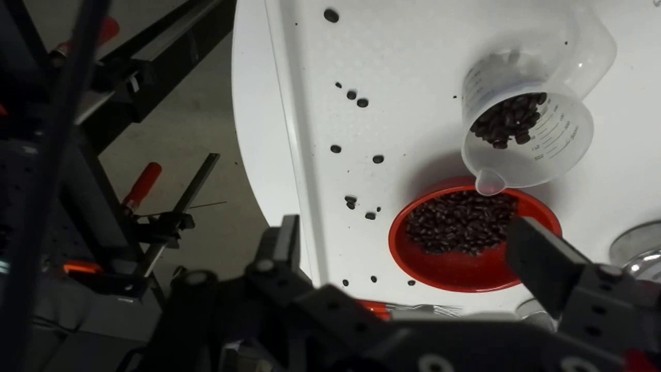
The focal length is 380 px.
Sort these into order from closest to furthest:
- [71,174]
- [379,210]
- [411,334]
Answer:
[411,334], [71,174], [379,210]

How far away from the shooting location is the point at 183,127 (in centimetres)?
135.5

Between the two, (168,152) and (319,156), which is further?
(168,152)

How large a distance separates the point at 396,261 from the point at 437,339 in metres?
0.339

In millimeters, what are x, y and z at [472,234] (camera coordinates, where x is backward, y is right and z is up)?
(-421, 158, -53)

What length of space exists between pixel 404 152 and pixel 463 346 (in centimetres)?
32.0

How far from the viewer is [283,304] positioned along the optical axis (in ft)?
0.323

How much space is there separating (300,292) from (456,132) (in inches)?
12.34

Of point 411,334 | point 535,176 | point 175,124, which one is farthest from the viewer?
point 175,124

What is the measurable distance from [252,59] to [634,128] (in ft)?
1.174

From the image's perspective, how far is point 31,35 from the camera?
11.16 inches

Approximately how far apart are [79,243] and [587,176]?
1.740 feet

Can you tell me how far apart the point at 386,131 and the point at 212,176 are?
1.204 m

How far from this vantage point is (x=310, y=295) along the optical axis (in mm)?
96

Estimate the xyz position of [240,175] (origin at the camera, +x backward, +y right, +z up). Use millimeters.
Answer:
(-1452, -343, 44)

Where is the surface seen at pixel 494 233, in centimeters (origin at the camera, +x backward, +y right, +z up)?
(-41.7, 18.1, -5.1)

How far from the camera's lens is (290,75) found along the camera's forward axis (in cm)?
34.1

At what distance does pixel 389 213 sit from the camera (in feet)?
1.491

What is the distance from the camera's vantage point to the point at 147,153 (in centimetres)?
144.9

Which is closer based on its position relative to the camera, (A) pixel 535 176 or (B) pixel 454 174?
(A) pixel 535 176

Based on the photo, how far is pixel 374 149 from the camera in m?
0.399

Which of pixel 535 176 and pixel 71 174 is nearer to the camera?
pixel 535 176

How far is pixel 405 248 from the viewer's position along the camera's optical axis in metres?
0.431
